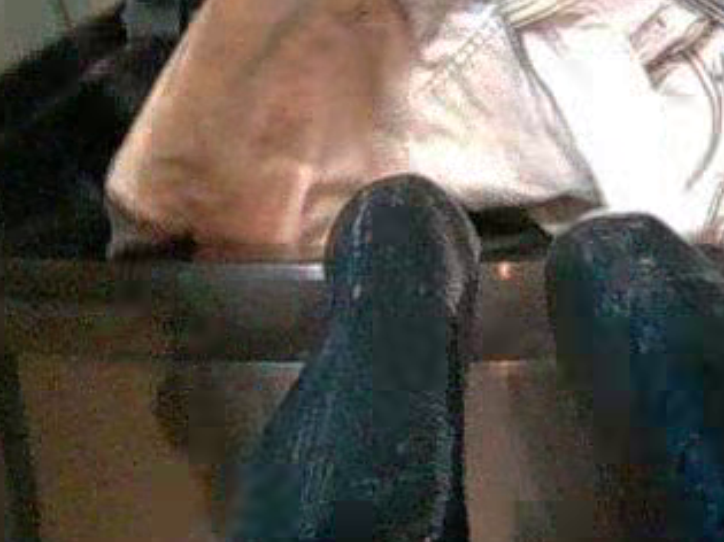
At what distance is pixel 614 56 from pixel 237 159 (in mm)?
209

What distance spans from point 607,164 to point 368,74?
141 millimetres

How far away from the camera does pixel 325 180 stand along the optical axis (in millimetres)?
522

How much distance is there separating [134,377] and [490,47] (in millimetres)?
252

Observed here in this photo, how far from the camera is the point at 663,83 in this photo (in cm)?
47.2

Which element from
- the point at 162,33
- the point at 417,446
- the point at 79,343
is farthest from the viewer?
the point at 162,33

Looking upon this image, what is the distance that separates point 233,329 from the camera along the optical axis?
0.475 metres

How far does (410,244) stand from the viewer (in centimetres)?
9.0

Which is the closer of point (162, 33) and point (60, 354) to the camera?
point (60, 354)

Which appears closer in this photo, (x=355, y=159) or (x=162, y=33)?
(x=355, y=159)

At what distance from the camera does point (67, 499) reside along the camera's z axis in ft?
1.776

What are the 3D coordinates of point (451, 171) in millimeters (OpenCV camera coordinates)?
(49, -55, 504)

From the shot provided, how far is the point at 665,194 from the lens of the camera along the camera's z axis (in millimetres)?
452

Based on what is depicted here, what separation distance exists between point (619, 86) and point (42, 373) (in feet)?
1.098

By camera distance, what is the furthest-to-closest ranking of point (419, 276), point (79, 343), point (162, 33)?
point (162, 33), point (79, 343), point (419, 276)

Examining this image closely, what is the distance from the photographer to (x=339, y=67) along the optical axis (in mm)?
502

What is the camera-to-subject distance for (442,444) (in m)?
0.064

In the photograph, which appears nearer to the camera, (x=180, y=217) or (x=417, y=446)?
(x=417, y=446)

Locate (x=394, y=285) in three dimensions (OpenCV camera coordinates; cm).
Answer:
(0.3, 0.1, 8.3)

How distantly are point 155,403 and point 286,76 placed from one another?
18.4 cm

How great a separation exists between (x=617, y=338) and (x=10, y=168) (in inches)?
23.45

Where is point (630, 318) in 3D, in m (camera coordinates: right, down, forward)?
(0.023, 0.004, 0.077)

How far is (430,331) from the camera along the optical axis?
7.6cm
